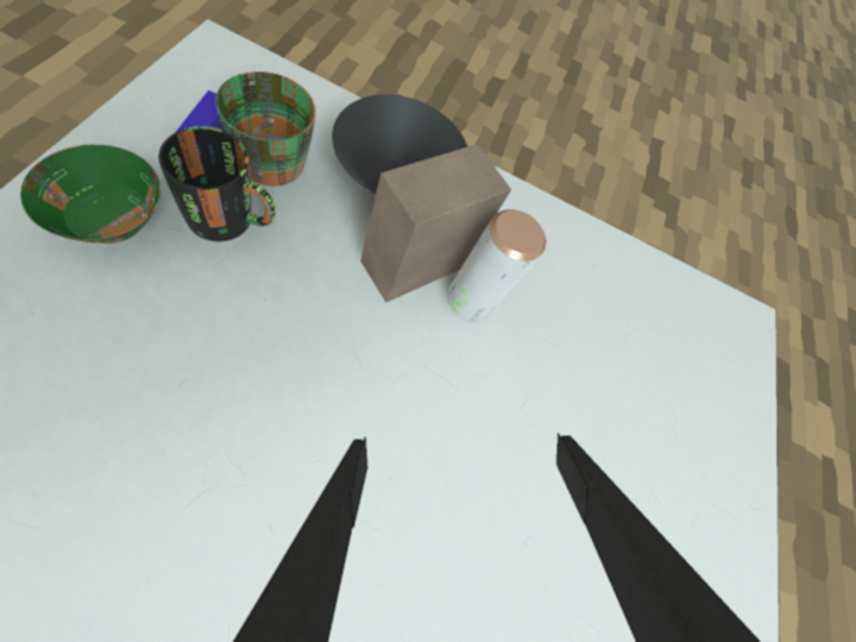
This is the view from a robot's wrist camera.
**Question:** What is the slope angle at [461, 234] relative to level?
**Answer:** 90°

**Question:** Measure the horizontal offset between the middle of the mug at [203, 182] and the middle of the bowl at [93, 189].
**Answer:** 9.7 centimeters

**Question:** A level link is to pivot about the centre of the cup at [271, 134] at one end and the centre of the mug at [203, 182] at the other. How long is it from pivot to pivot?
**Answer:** 9.5 centimeters

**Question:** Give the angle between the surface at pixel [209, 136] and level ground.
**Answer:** 89°

